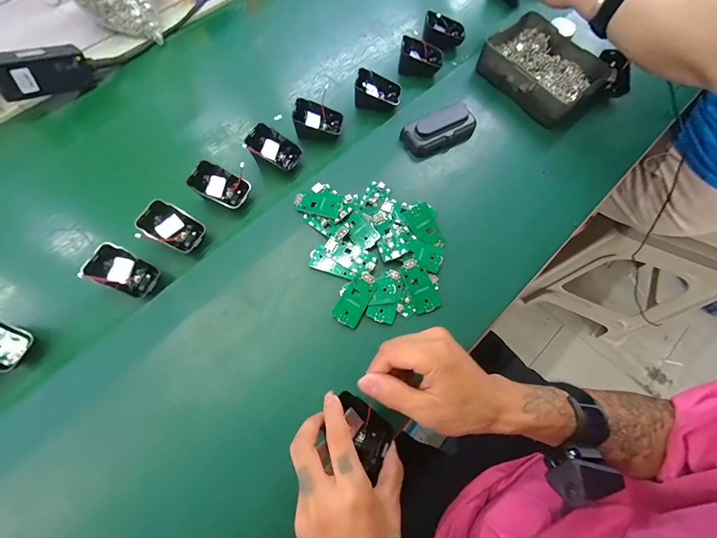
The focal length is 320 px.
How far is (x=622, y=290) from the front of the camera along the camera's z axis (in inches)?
44.92

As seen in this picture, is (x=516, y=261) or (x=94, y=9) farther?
(x=94, y=9)

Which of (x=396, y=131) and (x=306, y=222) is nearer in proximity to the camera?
(x=306, y=222)

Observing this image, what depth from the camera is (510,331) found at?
108.2 centimetres

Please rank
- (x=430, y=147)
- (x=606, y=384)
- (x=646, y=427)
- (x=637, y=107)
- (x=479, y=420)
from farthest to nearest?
(x=606, y=384), (x=637, y=107), (x=430, y=147), (x=646, y=427), (x=479, y=420)

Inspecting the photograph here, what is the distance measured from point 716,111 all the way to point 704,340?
3.213 feet

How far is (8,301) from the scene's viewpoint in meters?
0.379

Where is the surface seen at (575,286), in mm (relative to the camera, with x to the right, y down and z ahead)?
(823, 64, 1209)

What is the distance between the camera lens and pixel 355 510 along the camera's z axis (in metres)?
0.217

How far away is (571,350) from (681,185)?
640 mm

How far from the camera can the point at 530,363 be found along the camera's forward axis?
1046mm

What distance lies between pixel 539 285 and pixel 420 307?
2.615 feet

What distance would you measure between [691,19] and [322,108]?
17.82 inches

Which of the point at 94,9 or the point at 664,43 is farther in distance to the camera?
the point at 94,9

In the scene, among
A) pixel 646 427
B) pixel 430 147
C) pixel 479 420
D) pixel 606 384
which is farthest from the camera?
pixel 606 384

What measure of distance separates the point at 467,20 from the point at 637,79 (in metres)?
0.313

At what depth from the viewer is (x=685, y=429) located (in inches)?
10.98

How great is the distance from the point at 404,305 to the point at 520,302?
90.9 cm

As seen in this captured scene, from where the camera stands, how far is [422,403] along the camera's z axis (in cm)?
24.9

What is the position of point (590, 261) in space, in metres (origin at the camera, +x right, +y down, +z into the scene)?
(0.613, -0.019, 0.845)

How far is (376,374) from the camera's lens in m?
0.261

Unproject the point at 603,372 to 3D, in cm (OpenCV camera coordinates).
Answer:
(79.3, 33.7, 103.4)

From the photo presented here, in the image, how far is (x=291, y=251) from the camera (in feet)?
1.309
